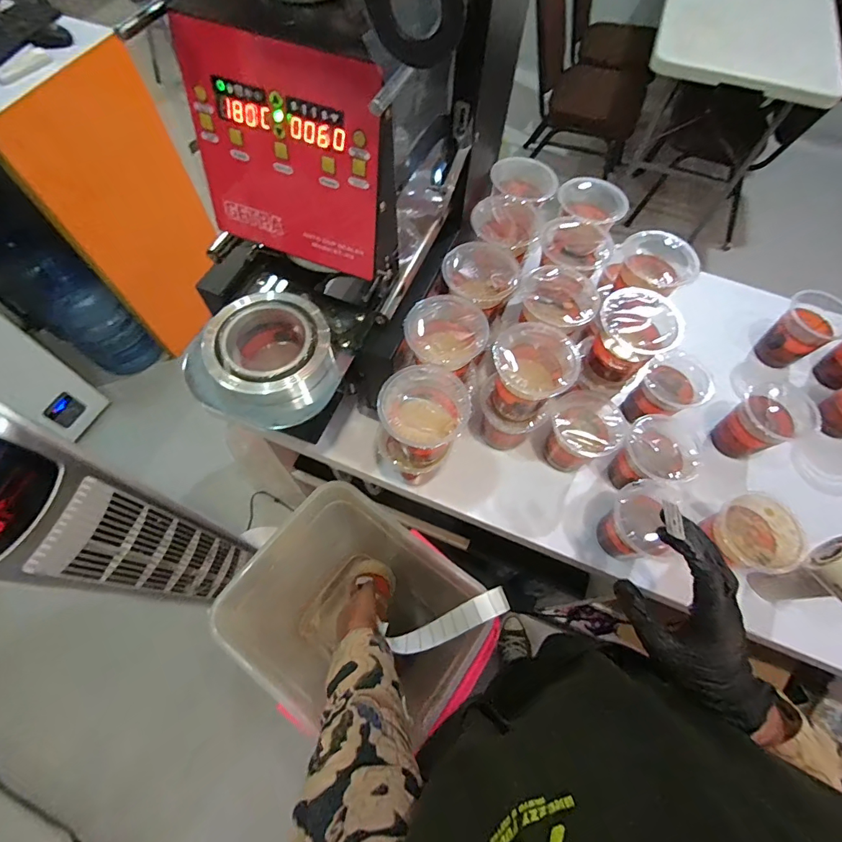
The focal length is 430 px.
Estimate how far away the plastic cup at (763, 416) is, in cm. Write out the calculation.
Edges: (712, 446), (808, 397)
Physical size: about 15.0 cm
Size in the image = sqrt((808 - 712)^2 + (446 - 397)^2) = 108 px
Distance = focal length * physical size / size in the image = 430 * 15.0 / 108 = 59.7 cm
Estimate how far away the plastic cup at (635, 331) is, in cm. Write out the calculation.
Edges: (623, 288), (623, 385)
Physical size: about 11.8 cm
Size in the image = 385 - 288 = 97 px
Distance = focal length * physical size / size in the image = 430 * 11.8 / 97 = 52.3 cm
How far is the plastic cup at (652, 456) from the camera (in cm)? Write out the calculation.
Edges: (608, 464), (698, 463)
Physical size: about 11.7 cm
Size in the image = sqrt((698 - 608)^2 + (464 - 463)^2) = 90 px
Distance = focal length * physical size / size in the image = 430 * 11.7 / 90 = 55.9 cm
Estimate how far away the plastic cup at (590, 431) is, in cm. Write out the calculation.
Edges: (547, 432), (627, 432)
Physical size: about 10.7 cm
Size in the image = 627 - 547 = 80 px
Distance = focal length * physical size / size in the image = 430 * 10.7 / 80 = 57.5 cm
